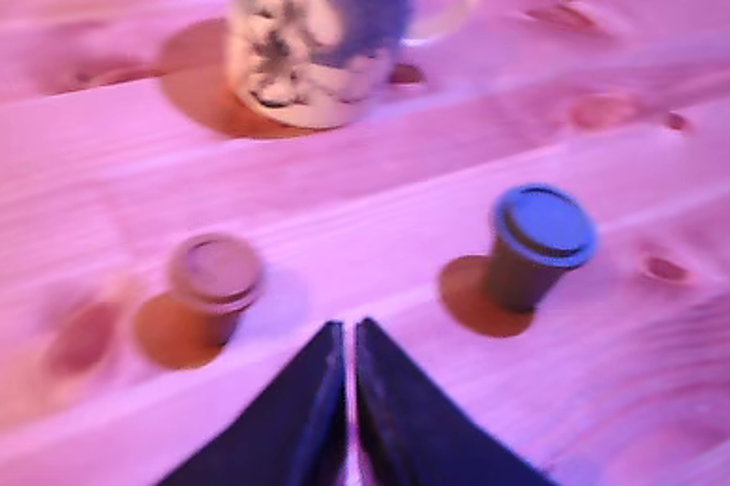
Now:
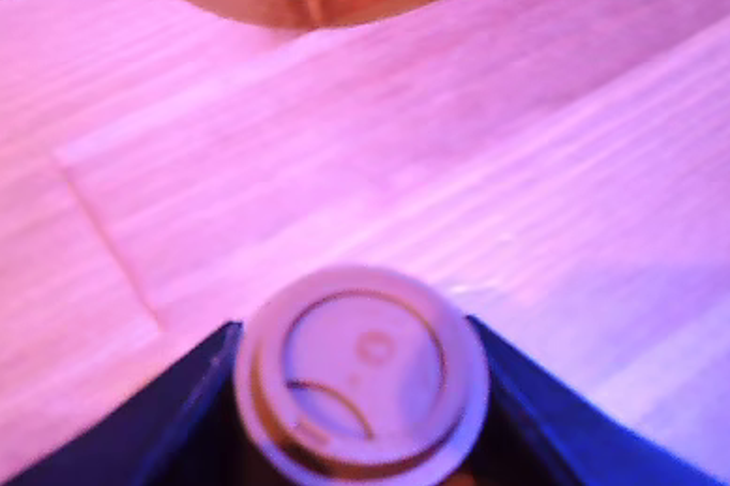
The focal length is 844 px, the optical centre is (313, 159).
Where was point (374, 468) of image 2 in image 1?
[219, 298]
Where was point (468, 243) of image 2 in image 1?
[287, 249]
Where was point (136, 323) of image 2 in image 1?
[122, 254]
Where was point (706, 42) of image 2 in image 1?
[436, 182]
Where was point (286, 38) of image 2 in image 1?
[224, 138]
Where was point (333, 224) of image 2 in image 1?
[225, 229]
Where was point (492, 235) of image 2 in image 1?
[299, 248]
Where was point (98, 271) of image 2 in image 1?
[110, 228]
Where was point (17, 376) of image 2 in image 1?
[66, 264]
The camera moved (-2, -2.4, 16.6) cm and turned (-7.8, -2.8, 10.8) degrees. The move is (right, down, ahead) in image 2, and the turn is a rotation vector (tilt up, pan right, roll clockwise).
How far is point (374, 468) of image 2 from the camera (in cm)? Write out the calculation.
Match in image 1: (219, 298)
Lens distortion: small
Without the rotation = (219, 298) rotated by (7.8, 2.8, -10.8) degrees = (278, 193)
Shift in y = 193 - 468 = -275 px
Pixels from centre = 193 - 159 = 34 px
Depth = (focal length · move down - pixels from centre · move ahead) / shift = (844 · (-2.4) - 34 · 16.6) / (-275) = (-2025.6 - 564.4) / (-275) = -2590 / (-275) = 9.4 cm
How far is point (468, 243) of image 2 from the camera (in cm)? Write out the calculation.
Match in image 1: (287, 249)
Lens distortion: small
Without the rotation = (287, 249) rotated by (7.8, 2.8, -10.8) degrees = (335, 134)
Shift in x = 335 - 468 = -133 px
Pixels from centre = 335 - 313 = 22 px
Depth = (focal length · move right - pixels from centre · move ahead) / shift = (844 · (-2) - 22 · 16.6) / (-133) = (-1688 - 365.2) / (-133) = -2053.2 / (-133) = 15.4 cm
